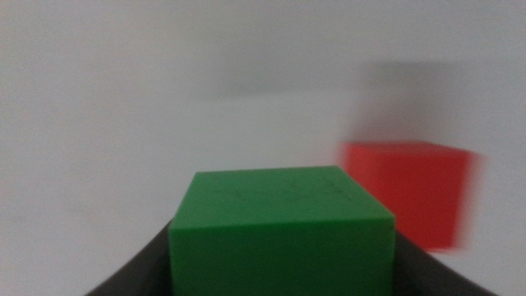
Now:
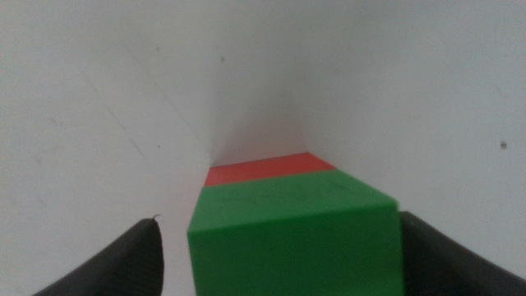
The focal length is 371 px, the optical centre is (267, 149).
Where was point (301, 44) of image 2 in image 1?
[431, 47]
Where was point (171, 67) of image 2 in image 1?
[326, 47]
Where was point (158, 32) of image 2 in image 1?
[322, 16]
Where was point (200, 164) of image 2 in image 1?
[330, 131]
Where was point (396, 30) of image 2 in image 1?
[503, 51]
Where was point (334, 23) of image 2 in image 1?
[460, 35]
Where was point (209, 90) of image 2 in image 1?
[352, 71]
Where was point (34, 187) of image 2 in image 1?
[192, 128]
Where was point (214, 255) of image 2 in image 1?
moved
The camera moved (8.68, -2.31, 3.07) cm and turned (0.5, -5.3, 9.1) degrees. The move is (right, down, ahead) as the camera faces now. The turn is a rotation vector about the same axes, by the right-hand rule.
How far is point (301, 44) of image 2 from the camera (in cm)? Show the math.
Same point in image 1: (431, 47)
Lens distortion: small
With the camera's turn undone = (431, 47) rotated by (-0.5, 5.3, -9.1) degrees = (454, 18)
Parallax in x = 454 − 301 = 153 px
Pixels from centre = 454 − 267 = 187 px
Depth = (focal length × move right − pixels from centre × move ahead) / parallax = (371 × 8.68 − 187 × 3.07) / 153 = (3220.28 − 574.09) / 153 = 2646.19 / 153 = 17.3 cm
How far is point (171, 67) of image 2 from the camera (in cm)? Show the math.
Same point in image 1: (326, 47)
Lens distortion: small
With the camera's turn undone = (326, 47) rotated by (-0.5, 5.3, -9.1) degrees = (344, 38)
Parallax in x = 344 − 171 = 173 px
Pixels from centre = 344 − 267 = 77 px
Depth = (focal length × move right − pixels from centre × move ahead) / parallax = (371 × 8.68 − 77 × 3.07) / 173 = (3220.28 − 236.39) / 173 = 2983.89 / 173 = 17.2 cm
